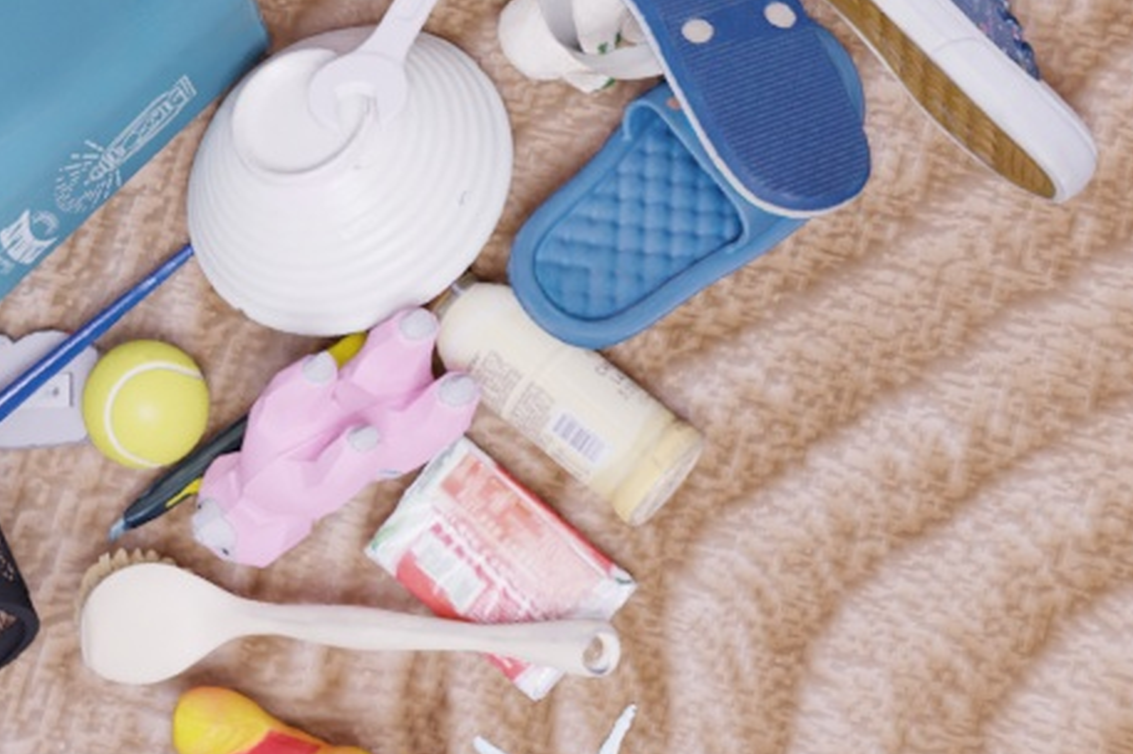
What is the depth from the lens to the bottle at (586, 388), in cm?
112.1
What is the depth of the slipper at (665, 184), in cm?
111.3
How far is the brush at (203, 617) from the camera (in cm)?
109.2
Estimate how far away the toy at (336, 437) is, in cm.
111.4
